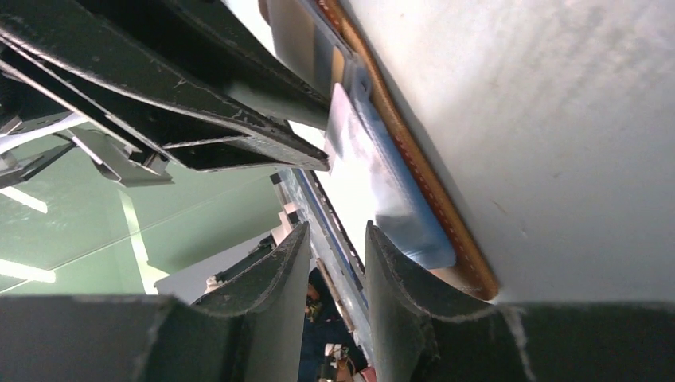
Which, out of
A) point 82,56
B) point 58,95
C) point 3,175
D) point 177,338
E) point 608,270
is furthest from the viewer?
point 3,175

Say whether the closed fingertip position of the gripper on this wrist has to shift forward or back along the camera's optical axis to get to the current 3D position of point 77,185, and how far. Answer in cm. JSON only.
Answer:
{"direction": "forward", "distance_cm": 118.4}

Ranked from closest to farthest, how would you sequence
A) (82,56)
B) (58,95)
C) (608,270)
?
(608,270)
(82,56)
(58,95)

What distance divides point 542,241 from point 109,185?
166.2 cm

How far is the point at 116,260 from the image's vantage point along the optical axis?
5.806 ft

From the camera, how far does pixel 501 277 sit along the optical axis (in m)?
0.097

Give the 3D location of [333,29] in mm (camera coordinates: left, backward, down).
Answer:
(2, -122, -58)

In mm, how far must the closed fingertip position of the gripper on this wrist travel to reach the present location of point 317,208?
260

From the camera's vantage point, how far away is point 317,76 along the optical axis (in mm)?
154

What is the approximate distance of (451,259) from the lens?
0.107 metres

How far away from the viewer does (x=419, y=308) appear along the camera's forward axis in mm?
64

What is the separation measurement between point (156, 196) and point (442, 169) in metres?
1.703

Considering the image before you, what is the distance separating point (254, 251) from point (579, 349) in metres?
1.222

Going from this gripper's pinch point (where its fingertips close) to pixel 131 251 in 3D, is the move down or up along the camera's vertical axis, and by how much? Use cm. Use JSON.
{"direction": "down", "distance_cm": 29.8}

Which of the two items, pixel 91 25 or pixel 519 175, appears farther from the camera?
pixel 91 25

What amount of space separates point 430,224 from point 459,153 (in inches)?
1.04

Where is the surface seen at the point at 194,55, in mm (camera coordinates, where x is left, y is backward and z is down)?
(63, -146, -58)

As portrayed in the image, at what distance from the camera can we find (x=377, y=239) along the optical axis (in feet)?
0.392

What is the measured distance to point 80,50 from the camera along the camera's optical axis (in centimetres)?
11.1

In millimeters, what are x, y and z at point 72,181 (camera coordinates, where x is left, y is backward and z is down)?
(1038, -1316, -36)

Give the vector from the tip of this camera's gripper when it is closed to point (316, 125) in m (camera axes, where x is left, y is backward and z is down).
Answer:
(0.010, -0.013, -0.048)

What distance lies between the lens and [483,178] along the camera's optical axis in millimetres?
86

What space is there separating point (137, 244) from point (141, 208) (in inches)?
11.22

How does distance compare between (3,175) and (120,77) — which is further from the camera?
(3,175)

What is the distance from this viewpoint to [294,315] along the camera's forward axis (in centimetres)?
9.7

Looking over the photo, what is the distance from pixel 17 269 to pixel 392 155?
2.050 metres

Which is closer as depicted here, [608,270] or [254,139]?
[608,270]
